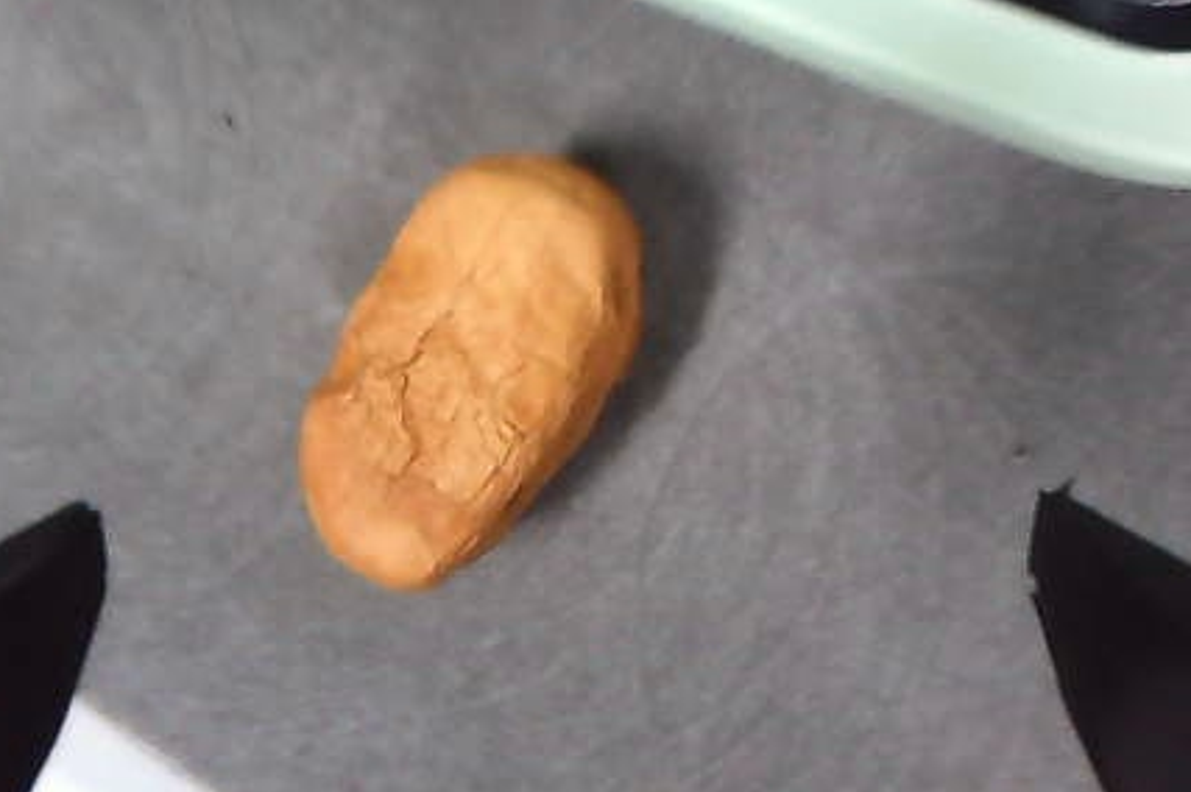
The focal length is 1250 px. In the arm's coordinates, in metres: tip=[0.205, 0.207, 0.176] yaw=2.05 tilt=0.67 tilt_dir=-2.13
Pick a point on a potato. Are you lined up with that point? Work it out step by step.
Potato: pixel (492, 333)
Where the gripper would land if lowered straight down: (834, 513)
Gap right in the image ≈ -0.056 m
Gap up in the image ≈ 0.034 m
Image right, in the arm's axes = (cos(yaw), sin(yaw)) = (cos(2.05), sin(2.05)) = (-0.461, 0.887)
Image up, in the arm's axes = (-sin(yaw), cos(yaw)) = (-0.887, -0.461)
Move = gap right × image right + gap up × image up = -0.056 × (-0.461, 0.887) + 0.034 × (-0.887, -0.461) = (-0.004, -0.065) m
New position = tip + move = (0.205, 0.207) + (-0.004, -0.065) = (0.201, 0.142) m
Length of the move = √((-0.004)² + (-0.065)²) = 0.065 m
Lined up (within 0.02 m)? 0.065 ≥ 0.02, so no
